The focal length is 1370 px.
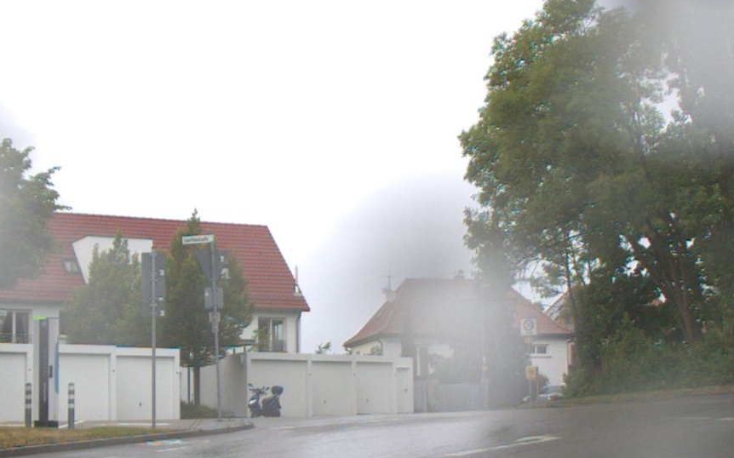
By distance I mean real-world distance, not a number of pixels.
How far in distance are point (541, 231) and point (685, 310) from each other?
243 inches

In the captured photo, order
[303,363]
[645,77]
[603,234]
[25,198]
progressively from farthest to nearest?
[303,363], [645,77], [603,234], [25,198]

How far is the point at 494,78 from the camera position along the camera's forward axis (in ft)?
151

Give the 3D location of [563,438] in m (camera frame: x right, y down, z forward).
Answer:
(2.85, 2.93, 20.19)

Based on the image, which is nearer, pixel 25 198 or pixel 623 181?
pixel 25 198

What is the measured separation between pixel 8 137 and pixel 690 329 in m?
29.9

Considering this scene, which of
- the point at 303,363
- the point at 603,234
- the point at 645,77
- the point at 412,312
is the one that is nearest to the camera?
the point at 603,234

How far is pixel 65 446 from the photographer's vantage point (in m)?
20.3

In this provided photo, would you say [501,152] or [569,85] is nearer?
[569,85]

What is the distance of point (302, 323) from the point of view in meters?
71.5

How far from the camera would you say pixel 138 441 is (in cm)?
2153

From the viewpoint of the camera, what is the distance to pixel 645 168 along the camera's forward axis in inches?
1659

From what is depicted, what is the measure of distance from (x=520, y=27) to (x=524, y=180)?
479cm

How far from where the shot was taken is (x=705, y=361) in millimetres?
41317

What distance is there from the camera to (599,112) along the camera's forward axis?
137 feet

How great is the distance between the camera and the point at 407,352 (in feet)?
248

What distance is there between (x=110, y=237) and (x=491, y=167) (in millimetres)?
25375

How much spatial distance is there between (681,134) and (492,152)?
7.22m

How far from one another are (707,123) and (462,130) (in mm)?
9133

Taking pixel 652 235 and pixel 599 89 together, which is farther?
pixel 652 235

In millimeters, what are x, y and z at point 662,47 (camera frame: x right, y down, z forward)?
(9620, -5608, 46158)

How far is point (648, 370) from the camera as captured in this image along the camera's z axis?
44921 mm

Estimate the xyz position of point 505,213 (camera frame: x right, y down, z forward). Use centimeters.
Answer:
(492, -51, 4986)
